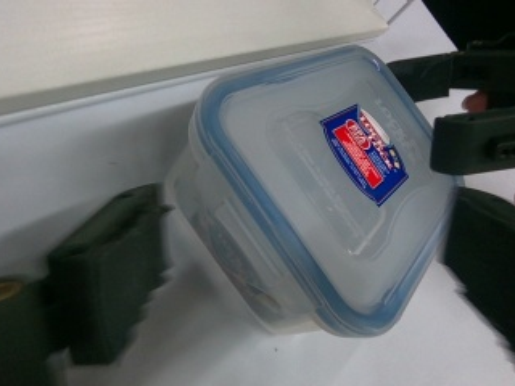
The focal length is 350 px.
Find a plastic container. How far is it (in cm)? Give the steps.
Position in the image: (308, 195)
Opposite edges: (231, 75), (406, 300)
Size in the image = √((406 − 231)² + (300 − 75)²) = 285 px
Actual size ≈ 9.2 cm
Depth = focal length × actual size / size in the image = 350 × 9.2 / 285 = 11.3 cm
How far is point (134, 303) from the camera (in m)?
0.078
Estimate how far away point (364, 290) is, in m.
0.105
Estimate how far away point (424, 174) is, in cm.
15.2
